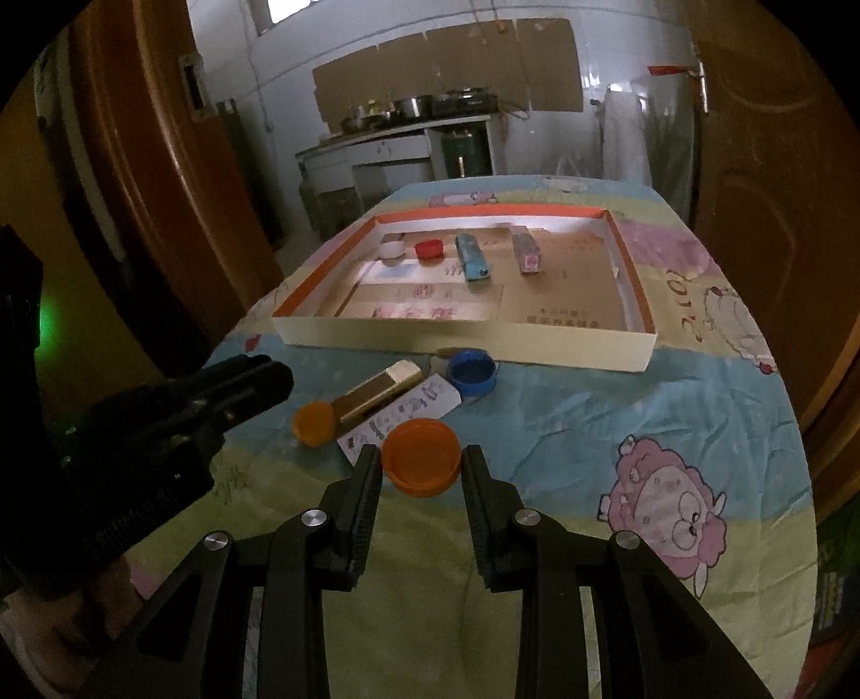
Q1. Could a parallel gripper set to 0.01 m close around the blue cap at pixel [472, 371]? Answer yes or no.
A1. No.

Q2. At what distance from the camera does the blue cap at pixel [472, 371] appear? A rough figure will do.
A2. 21 cm.

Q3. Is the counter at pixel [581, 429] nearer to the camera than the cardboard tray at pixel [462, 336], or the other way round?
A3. The counter.

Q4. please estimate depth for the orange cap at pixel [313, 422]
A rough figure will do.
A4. 20 cm.

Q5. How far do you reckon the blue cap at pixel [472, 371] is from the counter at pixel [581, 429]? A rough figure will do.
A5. 8 cm.

